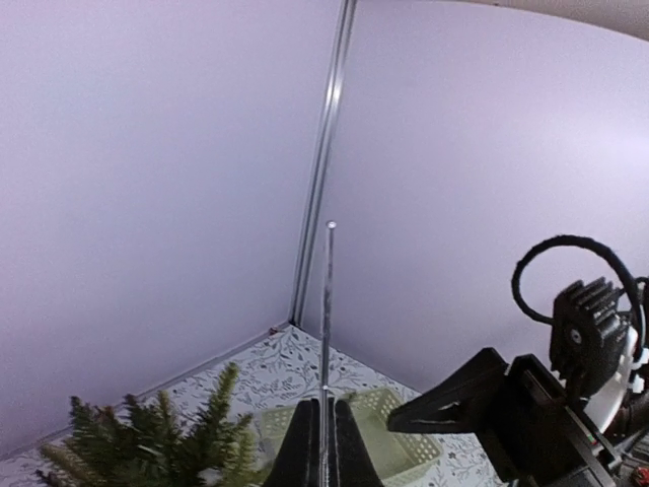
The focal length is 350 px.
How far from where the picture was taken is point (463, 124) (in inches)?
26.77

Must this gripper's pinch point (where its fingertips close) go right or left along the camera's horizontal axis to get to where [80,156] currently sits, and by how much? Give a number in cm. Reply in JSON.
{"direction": "left", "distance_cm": 35.5}

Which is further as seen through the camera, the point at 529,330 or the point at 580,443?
the point at 529,330

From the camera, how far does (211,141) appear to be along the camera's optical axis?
607 millimetres

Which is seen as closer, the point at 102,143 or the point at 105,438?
the point at 105,438

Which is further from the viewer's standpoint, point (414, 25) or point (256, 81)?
point (414, 25)

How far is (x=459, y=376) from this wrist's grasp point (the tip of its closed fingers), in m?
0.129

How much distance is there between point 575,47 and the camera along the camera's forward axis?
1.640 ft

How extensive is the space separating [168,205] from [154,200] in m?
0.032

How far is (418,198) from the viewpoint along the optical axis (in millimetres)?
775

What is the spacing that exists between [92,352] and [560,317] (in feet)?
2.205

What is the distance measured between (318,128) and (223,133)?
0.310m

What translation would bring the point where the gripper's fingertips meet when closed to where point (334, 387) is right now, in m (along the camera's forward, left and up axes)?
(0.676, -0.029, -0.299)

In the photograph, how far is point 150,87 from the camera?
0.468 metres

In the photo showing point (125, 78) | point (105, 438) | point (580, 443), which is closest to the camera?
point (580, 443)

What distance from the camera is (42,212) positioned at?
387 mm

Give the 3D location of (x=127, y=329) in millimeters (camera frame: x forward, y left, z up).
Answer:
(569, 368, -171)

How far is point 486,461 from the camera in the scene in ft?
1.902

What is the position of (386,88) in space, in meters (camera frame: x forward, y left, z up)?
(0.767, -0.157, 0.360)

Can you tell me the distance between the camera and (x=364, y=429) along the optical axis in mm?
651

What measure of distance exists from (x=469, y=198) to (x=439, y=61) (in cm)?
31.7

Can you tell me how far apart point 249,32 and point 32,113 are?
1.373 feet

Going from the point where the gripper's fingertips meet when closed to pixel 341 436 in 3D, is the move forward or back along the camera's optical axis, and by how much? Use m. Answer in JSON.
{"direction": "back", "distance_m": 0.023}

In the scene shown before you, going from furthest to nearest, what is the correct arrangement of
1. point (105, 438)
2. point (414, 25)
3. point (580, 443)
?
point (414, 25), point (105, 438), point (580, 443)

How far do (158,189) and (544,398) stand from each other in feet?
1.951

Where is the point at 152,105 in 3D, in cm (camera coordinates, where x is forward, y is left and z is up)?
(48.3, 27.2, 21.5)

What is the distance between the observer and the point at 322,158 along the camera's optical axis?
0.888 metres
